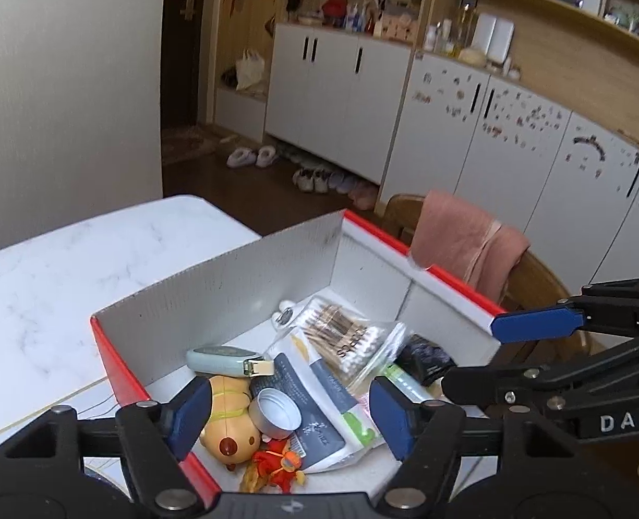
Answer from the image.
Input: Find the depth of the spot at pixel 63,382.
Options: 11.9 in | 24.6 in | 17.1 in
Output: 11.9 in
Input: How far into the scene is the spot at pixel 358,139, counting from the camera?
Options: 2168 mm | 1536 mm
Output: 2168 mm
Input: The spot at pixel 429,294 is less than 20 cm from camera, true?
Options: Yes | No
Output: No
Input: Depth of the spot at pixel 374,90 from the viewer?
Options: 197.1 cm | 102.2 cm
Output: 197.1 cm
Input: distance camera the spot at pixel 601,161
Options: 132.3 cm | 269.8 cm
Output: 132.3 cm
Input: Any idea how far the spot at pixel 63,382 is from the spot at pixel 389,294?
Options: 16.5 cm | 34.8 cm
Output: 34.8 cm
